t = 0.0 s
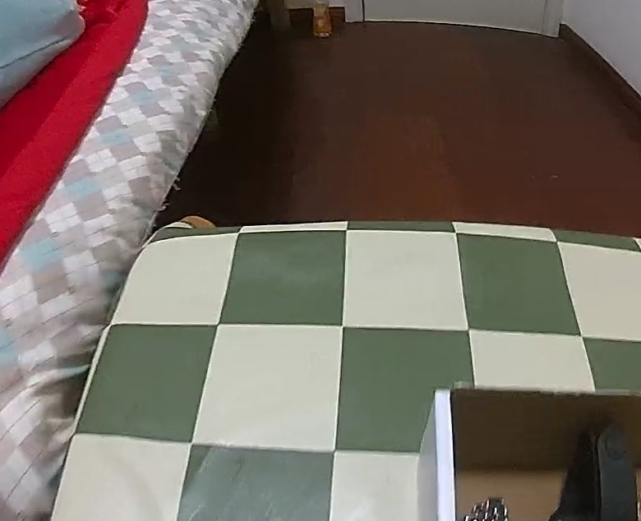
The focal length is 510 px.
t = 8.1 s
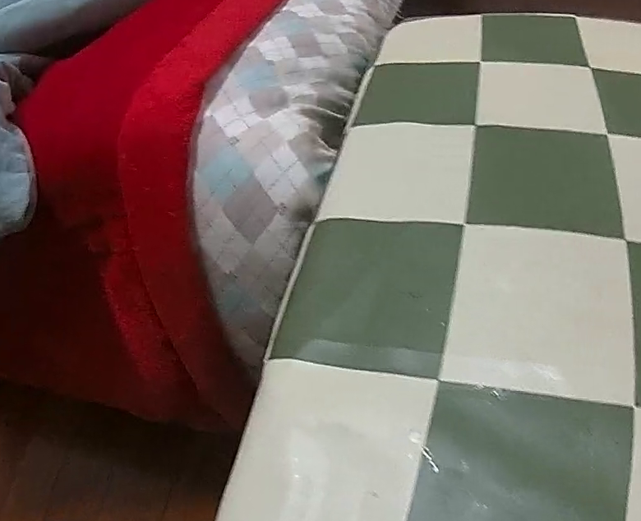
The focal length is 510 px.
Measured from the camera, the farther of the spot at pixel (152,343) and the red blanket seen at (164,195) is the spot at pixel (152,343).
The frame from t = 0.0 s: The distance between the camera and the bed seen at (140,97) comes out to 0.54 meters.
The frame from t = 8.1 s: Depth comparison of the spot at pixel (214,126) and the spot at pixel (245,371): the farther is the spot at pixel (245,371).
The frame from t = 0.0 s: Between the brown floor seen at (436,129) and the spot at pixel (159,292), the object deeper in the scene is the brown floor seen at (436,129).
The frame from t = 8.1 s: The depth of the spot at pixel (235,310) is 0.33 meters.
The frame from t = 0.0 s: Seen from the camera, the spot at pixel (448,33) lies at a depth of 1.91 meters.
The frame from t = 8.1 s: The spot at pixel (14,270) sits 0.39 meters from the camera.
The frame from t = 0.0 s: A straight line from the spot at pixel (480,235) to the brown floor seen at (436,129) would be 1.05 meters long.
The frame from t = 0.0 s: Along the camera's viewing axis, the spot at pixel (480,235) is 0.34 meters out.
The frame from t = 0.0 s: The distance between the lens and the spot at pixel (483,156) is 1.22 meters.
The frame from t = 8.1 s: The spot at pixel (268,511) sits 0.16 meters from the camera.
